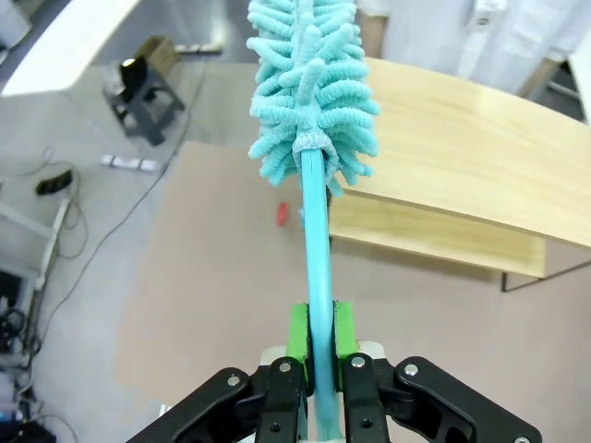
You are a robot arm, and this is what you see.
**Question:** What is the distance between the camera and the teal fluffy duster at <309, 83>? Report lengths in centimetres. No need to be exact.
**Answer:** About 13 centimeters.

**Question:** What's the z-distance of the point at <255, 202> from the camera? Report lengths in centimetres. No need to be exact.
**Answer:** About 73 centimeters.

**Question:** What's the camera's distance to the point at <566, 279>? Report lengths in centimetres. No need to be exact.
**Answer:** About 62 centimeters.

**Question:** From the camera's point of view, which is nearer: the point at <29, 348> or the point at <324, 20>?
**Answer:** The point at <324, 20>.

